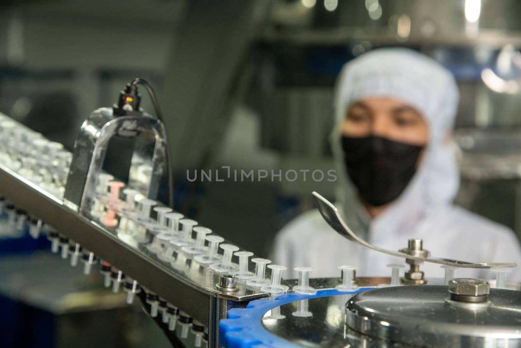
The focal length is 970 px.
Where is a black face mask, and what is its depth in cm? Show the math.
Pixel: (379, 167)
Edge pixels: (344, 154), (411, 177)
Size in pixels = √((411 − 344)² + (177 − 154)²) = 71 px
True size ≈ 13.5 cm
Depth = focal length × true size ÷ size in pixels = 970 × 13.5 ÷ 71 = 184.4 cm
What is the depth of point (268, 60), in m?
2.47
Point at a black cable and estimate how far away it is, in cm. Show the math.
Pixel: (166, 136)
Edge pixels: (146, 80), (172, 208)
Size in pixels = √((172 − 146)² + (208 − 80)²) = 131 px
True size ≈ 14.2 cm
Depth = focal length × true size ÷ size in pixels = 970 × 14.2 ÷ 131 = 105.1 cm
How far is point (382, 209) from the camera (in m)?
1.89
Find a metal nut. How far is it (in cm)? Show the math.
Pixel: (469, 287)
Edge pixels: (448, 285), (489, 288)
Size in pixels = √((489 − 448)² + (288 − 285)²) = 41 px
True size ≈ 3.3 cm
Depth = focal length × true size ÷ size in pixels = 970 × 3.3 ÷ 41 = 78.1 cm
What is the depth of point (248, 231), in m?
2.50
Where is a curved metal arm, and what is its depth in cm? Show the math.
Pixel: (350, 235)
Edge pixels: (319, 210), (514, 266)
Size in pixels = √((514 − 319)² + (266 − 210)²) = 203 px
True size ≈ 17.7 cm
Depth = focal length × true size ÷ size in pixels = 970 × 17.7 ÷ 203 = 84.6 cm
